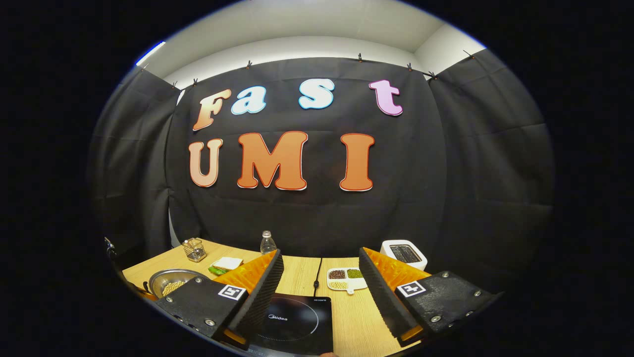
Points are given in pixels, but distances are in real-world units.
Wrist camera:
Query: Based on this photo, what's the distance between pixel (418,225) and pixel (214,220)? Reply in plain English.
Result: Approximately 111.5 cm.
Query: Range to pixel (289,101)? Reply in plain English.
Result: Its depth is about 69.3 cm.
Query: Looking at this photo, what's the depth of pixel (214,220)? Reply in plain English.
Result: 80.3 cm or so.
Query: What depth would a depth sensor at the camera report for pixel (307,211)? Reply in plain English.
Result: The depth is 73.9 cm.
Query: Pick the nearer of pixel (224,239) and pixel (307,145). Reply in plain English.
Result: Pixel (307,145), it seems.
